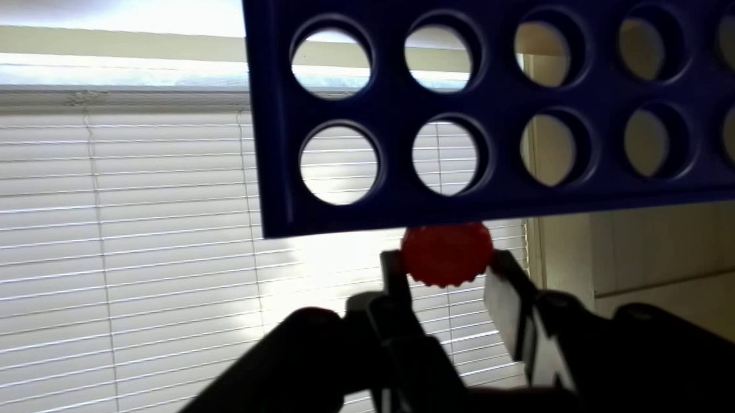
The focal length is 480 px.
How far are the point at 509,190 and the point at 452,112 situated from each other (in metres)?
0.032

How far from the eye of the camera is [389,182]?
0.153m

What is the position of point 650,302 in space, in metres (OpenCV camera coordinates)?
(0.553, 0.188, 0.944)

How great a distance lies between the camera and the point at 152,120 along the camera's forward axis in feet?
2.187

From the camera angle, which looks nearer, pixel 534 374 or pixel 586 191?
pixel 534 374

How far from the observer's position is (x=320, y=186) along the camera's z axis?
75.4cm

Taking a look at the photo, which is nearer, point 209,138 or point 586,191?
point 586,191

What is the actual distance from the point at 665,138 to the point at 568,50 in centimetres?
4.6

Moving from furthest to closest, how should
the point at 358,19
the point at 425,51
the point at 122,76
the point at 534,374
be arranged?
the point at 425,51
the point at 122,76
the point at 358,19
the point at 534,374

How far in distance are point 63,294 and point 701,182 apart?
69.1cm

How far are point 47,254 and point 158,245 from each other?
13.1 centimetres

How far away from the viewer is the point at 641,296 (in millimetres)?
935

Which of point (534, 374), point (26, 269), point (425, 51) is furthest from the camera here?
point (425, 51)

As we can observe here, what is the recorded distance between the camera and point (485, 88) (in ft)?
0.514

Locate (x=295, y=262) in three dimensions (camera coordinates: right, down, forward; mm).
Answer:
(-112, 87, 738)

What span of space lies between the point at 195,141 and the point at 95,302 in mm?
256

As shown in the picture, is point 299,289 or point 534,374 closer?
point 534,374

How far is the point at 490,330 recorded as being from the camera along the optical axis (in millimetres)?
857

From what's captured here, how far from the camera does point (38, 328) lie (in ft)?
1.976

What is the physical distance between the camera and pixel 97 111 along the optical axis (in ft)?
2.104

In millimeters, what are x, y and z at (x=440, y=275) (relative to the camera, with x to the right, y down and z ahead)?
(24, 23, 157)

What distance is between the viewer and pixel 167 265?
667 mm

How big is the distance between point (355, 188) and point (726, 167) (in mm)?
626
